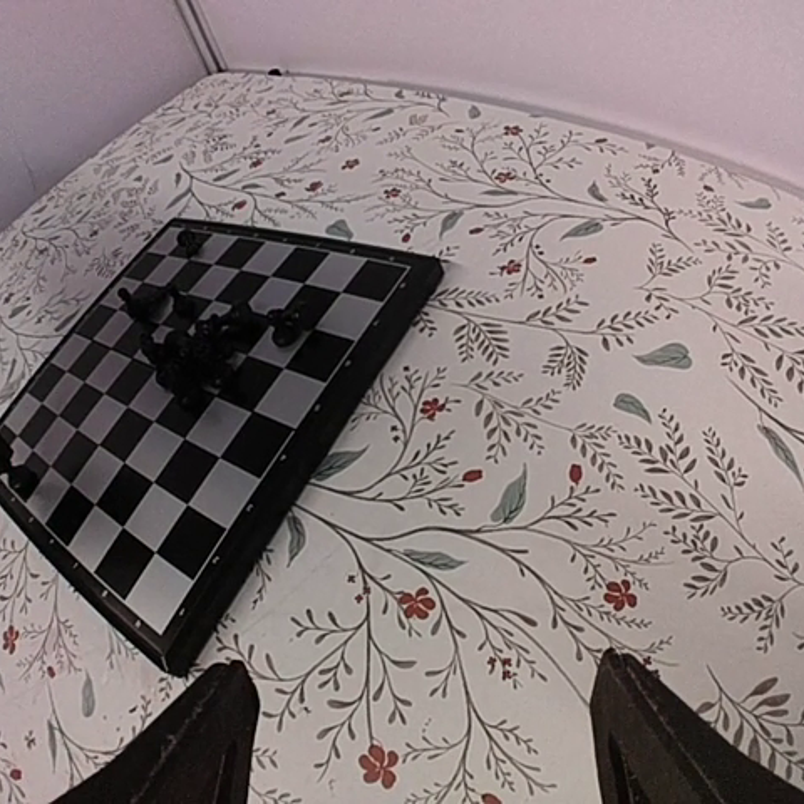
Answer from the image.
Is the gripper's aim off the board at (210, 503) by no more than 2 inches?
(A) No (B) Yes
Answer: (A) No
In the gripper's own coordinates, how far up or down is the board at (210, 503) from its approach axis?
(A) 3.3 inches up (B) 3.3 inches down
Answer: (B) 3.3 inches down
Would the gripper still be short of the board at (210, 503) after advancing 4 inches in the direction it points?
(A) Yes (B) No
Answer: (A) Yes
